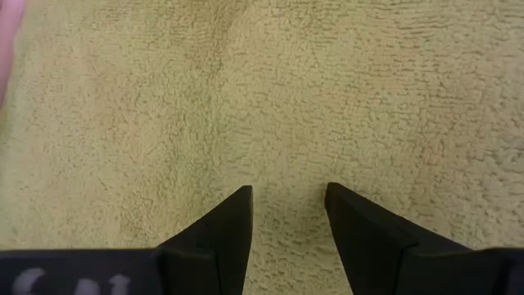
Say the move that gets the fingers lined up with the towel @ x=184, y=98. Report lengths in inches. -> It needs 2.0 inches left and 1.4 inches up.
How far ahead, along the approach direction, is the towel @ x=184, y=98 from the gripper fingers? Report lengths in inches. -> Roughly 1.4 inches ahead of the tips.
